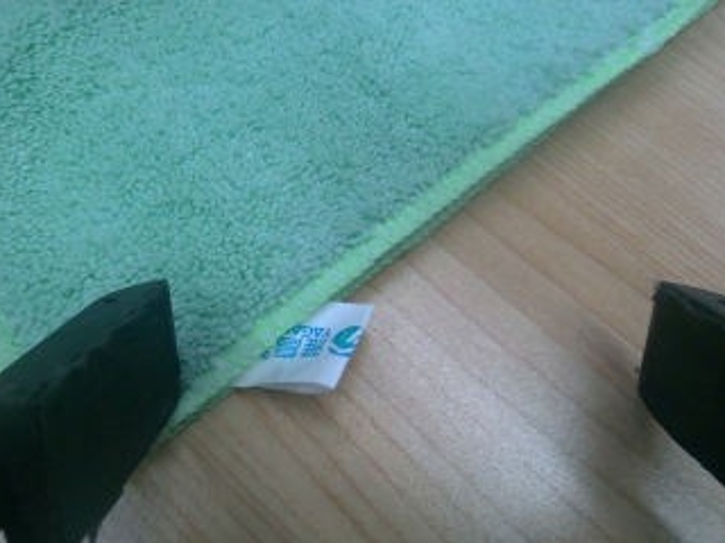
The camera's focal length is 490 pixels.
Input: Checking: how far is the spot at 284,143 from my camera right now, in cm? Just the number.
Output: 12.0
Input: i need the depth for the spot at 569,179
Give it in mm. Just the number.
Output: 122
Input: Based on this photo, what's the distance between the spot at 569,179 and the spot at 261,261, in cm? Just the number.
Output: 7.7
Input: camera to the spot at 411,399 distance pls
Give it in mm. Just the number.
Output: 99
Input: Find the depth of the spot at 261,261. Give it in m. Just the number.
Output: 0.107
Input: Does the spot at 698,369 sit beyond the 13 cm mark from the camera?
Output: Nope
